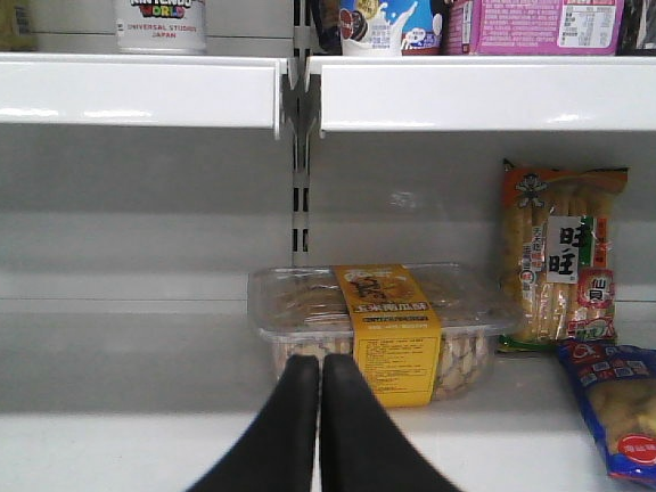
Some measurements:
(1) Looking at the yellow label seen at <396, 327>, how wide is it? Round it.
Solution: 7 cm
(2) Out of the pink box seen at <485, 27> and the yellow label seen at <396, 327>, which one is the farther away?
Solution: the yellow label
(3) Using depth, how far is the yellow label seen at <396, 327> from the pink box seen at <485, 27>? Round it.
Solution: 24 cm
